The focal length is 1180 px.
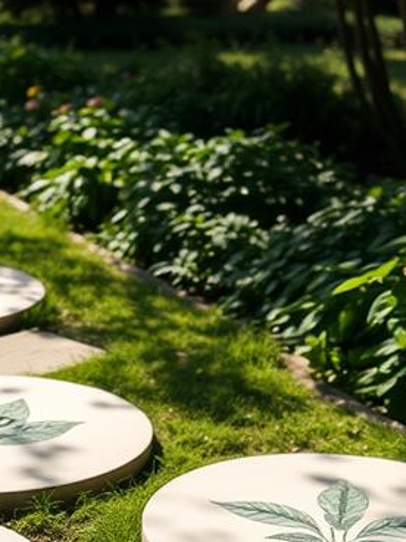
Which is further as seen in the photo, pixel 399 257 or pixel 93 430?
pixel 399 257

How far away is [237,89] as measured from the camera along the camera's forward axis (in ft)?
28.7

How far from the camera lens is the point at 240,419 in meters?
3.96

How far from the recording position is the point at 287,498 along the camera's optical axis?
3.24 meters

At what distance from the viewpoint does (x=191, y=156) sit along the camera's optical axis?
20.8 feet

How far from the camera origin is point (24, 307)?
4.92 metres

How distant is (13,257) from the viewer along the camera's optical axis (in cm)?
584

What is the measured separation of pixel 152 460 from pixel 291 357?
114 centimetres

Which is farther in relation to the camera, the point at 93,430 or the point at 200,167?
the point at 200,167

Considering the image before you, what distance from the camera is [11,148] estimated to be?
7.77m

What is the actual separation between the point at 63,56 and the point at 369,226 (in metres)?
5.26

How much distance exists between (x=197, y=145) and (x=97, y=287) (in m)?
1.42

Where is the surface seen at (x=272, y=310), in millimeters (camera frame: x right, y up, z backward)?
(290, -163, -4929)

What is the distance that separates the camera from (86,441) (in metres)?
3.60

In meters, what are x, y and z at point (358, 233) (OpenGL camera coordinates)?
(0.66, 0.16, -5.13)

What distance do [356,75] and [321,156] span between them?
25.3 inches

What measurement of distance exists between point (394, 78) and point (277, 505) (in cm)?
1084

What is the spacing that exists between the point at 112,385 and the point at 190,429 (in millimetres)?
470

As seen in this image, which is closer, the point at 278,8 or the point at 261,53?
the point at 261,53

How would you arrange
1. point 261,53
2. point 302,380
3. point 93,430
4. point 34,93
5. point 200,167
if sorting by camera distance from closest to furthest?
point 93,430 → point 302,380 → point 200,167 → point 34,93 → point 261,53

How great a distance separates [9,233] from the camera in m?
6.32

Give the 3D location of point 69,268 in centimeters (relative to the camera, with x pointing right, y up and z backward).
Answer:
(-65, 1, -571)

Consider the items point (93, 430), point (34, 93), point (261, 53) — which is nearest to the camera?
point (93, 430)
